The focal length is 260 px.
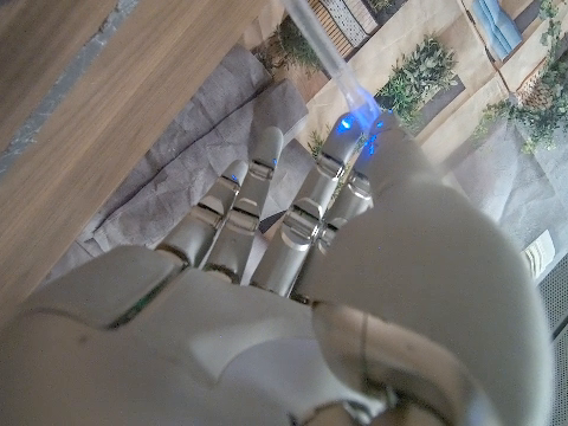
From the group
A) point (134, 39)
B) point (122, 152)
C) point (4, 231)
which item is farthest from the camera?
point (122, 152)

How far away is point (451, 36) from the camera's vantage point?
0.503 metres

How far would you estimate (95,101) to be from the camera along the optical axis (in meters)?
0.244

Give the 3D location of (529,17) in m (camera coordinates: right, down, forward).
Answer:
(0.485, -0.356, 0.530)

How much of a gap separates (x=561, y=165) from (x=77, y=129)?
84.6 cm

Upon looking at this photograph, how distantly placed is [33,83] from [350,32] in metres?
0.464

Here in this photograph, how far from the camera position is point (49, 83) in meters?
0.187

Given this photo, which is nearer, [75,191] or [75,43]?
[75,43]

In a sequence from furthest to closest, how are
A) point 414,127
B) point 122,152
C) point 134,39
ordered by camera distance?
point 414,127 → point 122,152 → point 134,39

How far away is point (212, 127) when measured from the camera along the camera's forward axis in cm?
48.0

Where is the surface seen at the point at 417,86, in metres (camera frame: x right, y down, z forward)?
(0.257, -0.224, 0.514)

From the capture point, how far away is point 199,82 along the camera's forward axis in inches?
17.38

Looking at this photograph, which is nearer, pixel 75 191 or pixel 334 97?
pixel 75 191

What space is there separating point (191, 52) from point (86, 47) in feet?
0.547

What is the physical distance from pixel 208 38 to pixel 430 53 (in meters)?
0.411

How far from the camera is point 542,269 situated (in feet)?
2.000

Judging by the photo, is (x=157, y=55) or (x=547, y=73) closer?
(x=157, y=55)

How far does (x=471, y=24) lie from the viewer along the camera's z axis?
505 mm

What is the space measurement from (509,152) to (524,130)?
0.158 ft

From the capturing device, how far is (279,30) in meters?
0.461

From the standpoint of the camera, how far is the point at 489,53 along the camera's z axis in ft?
1.693

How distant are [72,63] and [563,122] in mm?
827

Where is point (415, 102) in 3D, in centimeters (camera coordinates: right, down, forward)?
(25.7, -19.8, 51.8)
